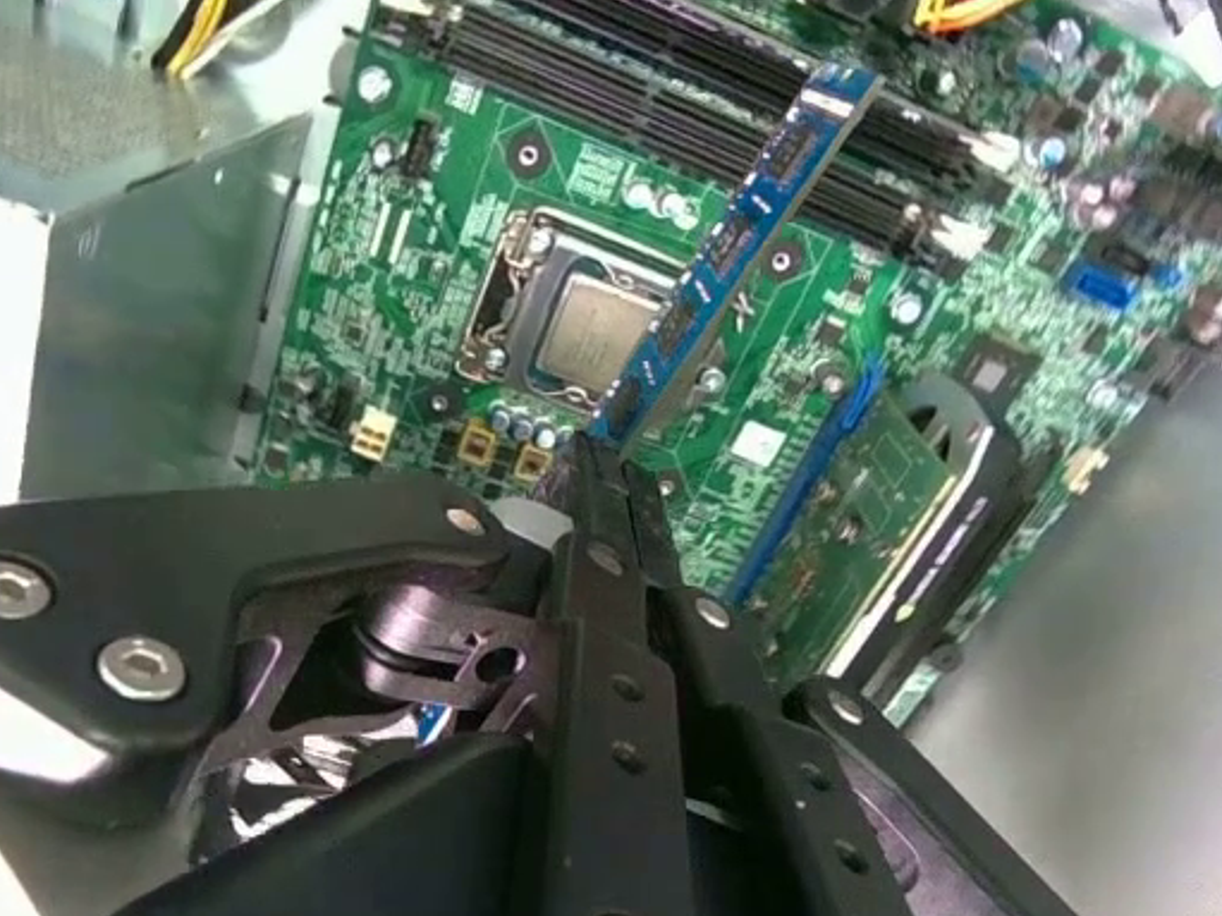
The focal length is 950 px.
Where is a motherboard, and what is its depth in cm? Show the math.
Position in the image: (1024, 242)
Edge pixels: (328, 165), (1144, 408)
Size in the image = sqrt((1144 - 328)^2 + (408 - 165)^2) = 851 px
Actual size ≈ 24.6 cm
Depth = focal length * actual size / size in the image = 950 * 24.6 / 851 = 27.5 cm
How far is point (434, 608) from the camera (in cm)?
11.1
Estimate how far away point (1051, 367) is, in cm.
27.5
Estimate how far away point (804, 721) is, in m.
0.121
